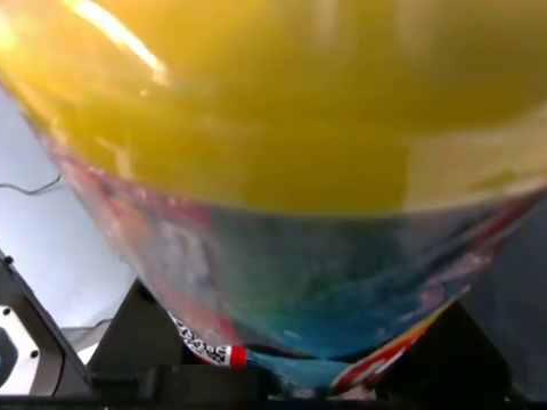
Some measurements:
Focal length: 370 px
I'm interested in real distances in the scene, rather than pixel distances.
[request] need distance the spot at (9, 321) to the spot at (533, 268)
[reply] 1.5 ft
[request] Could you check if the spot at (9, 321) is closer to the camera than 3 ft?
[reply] yes
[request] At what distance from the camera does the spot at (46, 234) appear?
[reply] 4.1 ft
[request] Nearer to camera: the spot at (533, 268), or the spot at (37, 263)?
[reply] the spot at (533, 268)
